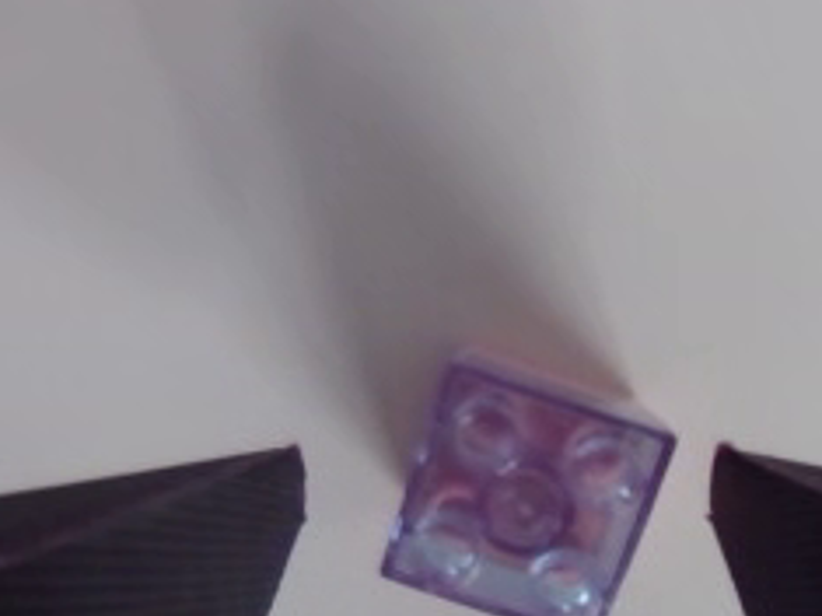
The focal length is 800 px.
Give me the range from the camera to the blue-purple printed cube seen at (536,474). 9.9 centimetres
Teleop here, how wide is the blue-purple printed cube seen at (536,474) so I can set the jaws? 3.0 centimetres
